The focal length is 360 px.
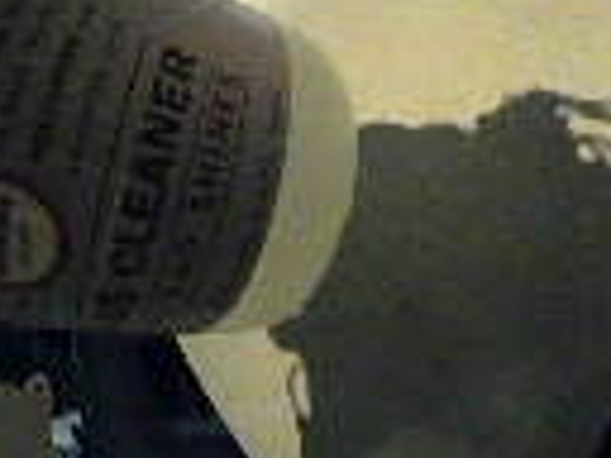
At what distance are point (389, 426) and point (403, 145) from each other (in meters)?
0.121

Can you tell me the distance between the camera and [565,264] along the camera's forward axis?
0.084 metres

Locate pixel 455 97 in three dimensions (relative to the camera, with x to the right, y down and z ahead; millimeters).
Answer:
(53, -46, 115)

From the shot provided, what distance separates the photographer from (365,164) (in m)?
0.158

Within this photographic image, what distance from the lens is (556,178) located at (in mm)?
85

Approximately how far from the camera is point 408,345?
138mm

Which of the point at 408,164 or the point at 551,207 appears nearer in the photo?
the point at 551,207

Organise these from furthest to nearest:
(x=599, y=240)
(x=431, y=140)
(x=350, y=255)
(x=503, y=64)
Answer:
(x=350, y=255) → (x=431, y=140) → (x=503, y=64) → (x=599, y=240)

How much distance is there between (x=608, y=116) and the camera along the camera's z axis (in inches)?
2.73

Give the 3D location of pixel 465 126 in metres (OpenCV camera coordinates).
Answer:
(0.055, -0.034, 0.112)

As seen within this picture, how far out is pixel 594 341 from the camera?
7.8 centimetres

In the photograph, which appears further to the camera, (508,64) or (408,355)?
(408,355)

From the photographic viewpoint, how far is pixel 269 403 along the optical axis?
0.246 m

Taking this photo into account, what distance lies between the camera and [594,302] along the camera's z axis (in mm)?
78

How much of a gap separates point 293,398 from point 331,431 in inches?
1.48

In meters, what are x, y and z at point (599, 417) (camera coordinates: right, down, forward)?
(0.074, 0.062, 0.077)

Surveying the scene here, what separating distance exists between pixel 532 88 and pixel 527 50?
0.54 inches

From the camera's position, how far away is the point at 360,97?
161 millimetres

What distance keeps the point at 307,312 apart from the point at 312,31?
16.4 centimetres

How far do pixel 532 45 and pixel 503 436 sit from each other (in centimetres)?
13.3

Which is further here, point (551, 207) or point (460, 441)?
point (460, 441)

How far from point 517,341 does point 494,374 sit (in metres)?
0.016

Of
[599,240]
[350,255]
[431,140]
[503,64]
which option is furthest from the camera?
[350,255]
